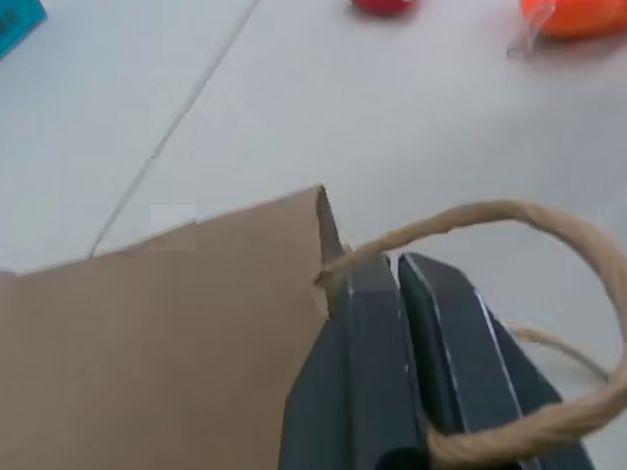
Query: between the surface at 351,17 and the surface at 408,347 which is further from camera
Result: the surface at 351,17
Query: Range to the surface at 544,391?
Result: ~61 mm
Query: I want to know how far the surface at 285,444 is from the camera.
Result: ~62 mm
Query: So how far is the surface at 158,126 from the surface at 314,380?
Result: ~380 mm
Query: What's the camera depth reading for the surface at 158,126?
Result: ~416 mm
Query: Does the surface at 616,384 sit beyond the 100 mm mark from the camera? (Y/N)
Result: N
